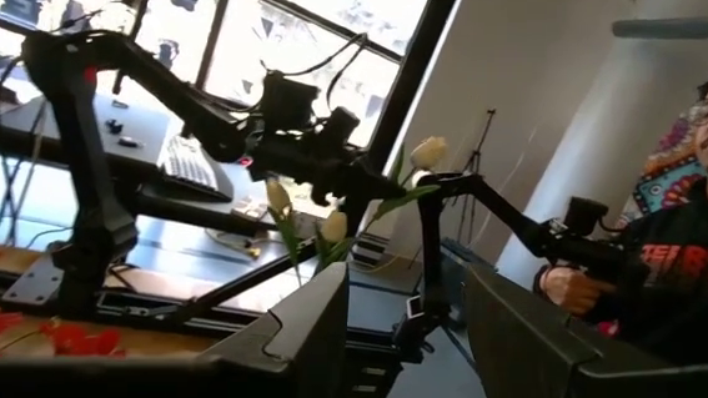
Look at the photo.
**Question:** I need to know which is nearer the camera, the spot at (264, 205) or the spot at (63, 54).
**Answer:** The spot at (63, 54)

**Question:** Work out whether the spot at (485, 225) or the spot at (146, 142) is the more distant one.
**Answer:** The spot at (485, 225)

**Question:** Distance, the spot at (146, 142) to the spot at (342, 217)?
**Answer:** 766 mm

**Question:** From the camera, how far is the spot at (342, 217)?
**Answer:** 521 mm

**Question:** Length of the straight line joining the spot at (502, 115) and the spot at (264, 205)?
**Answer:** 2573 mm

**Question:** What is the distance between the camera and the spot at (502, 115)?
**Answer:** 3213 mm

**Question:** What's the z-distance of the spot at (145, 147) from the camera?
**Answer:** 1021 mm

